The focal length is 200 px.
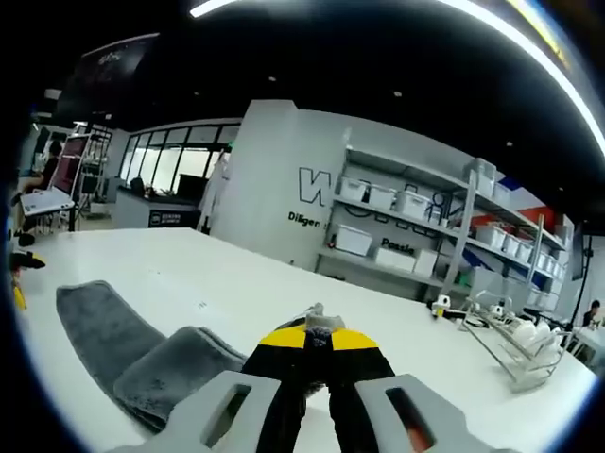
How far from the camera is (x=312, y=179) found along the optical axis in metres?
2.665

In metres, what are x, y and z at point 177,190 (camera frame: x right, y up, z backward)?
(-3.014, 1.017, -3.588)

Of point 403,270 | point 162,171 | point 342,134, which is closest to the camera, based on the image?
point 403,270

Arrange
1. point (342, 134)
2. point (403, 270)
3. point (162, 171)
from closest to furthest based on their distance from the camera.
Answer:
1. point (403, 270)
2. point (342, 134)
3. point (162, 171)

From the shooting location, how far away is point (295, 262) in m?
2.752

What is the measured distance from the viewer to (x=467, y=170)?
195.7 centimetres

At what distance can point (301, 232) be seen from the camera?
2724 mm

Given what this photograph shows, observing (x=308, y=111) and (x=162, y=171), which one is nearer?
(x=308, y=111)

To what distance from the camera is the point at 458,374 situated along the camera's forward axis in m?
0.311

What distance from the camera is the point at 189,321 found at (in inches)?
13.01

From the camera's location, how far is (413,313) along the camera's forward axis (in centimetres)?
70.5

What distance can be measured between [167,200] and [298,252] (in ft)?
6.407

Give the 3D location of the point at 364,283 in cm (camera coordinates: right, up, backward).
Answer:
(67.1, -63.3, -256.5)

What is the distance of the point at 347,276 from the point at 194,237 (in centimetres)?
204.3

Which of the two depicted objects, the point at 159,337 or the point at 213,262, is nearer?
the point at 159,337

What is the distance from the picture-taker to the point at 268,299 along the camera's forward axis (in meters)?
0.563

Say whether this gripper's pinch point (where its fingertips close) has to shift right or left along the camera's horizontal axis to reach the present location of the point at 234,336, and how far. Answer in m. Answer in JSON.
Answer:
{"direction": "left", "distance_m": 0.171}

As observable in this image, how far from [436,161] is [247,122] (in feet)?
9.464

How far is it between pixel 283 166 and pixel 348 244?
4.762ft

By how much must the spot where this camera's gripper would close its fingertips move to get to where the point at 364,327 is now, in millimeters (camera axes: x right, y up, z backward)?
(137, -212, -407)

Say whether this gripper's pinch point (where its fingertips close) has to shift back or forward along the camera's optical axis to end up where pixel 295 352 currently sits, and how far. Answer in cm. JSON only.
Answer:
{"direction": "back", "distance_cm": 5.3}

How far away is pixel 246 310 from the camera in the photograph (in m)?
0.463

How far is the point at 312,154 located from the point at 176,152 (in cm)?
363.0

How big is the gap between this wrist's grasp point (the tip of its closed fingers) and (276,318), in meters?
0.387

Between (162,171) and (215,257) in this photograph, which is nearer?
(215,257)

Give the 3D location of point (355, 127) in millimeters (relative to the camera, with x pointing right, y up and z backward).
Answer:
(601, 1557, -2535)

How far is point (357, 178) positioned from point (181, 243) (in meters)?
2.281
